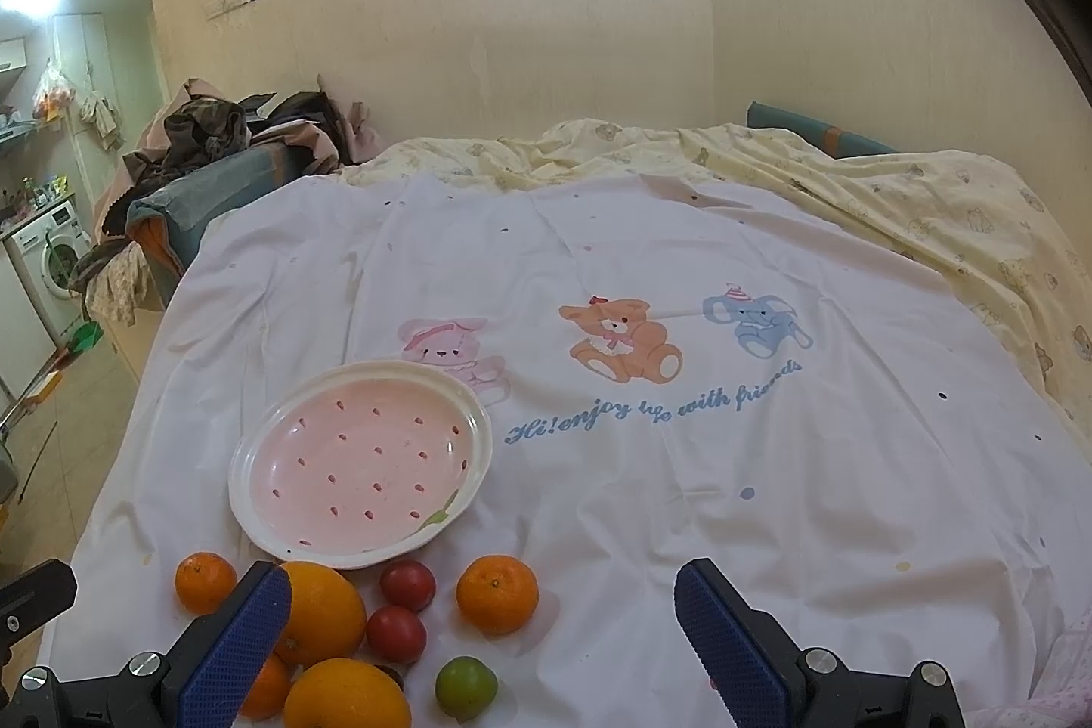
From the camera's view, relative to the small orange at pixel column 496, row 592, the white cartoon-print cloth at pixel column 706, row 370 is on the right.
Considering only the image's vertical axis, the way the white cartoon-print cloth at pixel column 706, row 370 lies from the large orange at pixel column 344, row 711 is up.
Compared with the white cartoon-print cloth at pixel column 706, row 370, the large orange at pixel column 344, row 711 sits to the left in the photo.
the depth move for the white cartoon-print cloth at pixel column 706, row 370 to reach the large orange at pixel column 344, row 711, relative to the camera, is closer
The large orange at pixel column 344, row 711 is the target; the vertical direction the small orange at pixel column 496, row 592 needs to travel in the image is down.
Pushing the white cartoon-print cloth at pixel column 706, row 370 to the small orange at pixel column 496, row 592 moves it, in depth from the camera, closer
